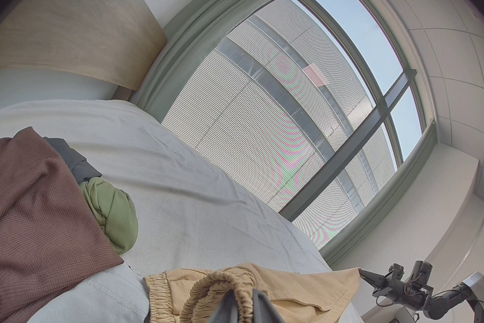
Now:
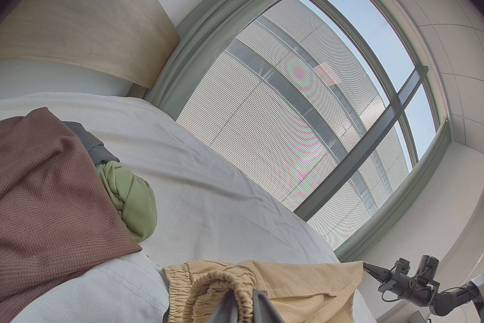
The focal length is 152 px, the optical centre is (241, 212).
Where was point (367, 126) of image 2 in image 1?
[354, 126]
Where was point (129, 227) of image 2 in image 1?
[112, 241]
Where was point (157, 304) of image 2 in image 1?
[137, 310]
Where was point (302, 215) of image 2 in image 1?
[289, 214]
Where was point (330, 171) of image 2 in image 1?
[317, 169]
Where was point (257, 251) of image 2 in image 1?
[236, 256]
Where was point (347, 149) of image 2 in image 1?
[334, 148]
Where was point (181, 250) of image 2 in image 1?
[161, 259]
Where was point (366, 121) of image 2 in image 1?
[353, 122]
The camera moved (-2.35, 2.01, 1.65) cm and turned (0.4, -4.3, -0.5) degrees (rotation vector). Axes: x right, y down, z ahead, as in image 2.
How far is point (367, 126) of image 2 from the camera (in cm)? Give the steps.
Same point in image 1: (354, 126)
Lens distortion: too large to triangulate
Depth by eye ≈ 107.2 cm
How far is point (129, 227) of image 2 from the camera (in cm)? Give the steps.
Same point in image 1: (112, 241)
Lens distortion: too large to triangulate
Depth by eye ≈ 16.4 cm
